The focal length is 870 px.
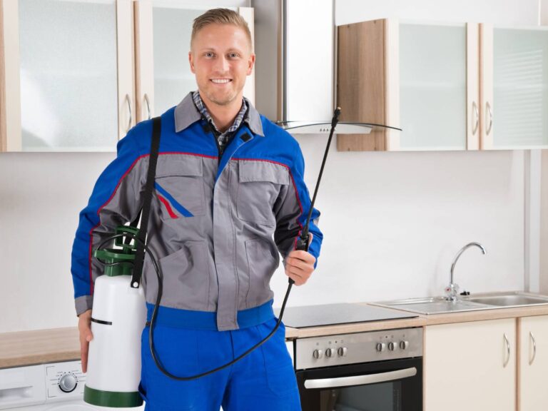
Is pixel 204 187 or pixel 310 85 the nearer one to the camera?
pixel 204 187

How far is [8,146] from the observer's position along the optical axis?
3120mm

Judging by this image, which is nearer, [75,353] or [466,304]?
[75,353]

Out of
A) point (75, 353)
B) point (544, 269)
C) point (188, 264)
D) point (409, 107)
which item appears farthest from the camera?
point (544, 269)

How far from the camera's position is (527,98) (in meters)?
4.07

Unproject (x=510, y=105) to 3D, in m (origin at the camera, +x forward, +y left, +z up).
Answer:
(4.02, -1.10, 0.46)

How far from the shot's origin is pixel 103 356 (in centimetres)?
224

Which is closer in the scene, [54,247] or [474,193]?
[54,247]

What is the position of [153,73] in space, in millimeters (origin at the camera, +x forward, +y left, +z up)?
(3319, 454, 497)

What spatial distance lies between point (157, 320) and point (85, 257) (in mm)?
276

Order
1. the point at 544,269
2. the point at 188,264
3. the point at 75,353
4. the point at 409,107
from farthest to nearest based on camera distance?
1. the point at 544,269
2. the point at 409,107
3. the point at 75,353
4. the point at 188,264

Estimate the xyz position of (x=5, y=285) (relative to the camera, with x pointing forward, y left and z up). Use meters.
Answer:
(3.49, 1.06, -0.31)

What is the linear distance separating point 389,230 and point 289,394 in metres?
2.01

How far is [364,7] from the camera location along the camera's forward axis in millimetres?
4067

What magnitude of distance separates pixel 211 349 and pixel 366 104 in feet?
6.06

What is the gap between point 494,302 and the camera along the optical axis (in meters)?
4.32

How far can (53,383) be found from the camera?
3.01 metres

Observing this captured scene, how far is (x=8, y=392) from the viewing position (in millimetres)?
2974

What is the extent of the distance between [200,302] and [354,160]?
198 cm

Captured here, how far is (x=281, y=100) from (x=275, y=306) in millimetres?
991

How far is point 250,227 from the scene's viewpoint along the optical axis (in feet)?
7.59

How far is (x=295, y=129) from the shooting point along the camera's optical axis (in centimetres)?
354

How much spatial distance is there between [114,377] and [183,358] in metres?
0.18
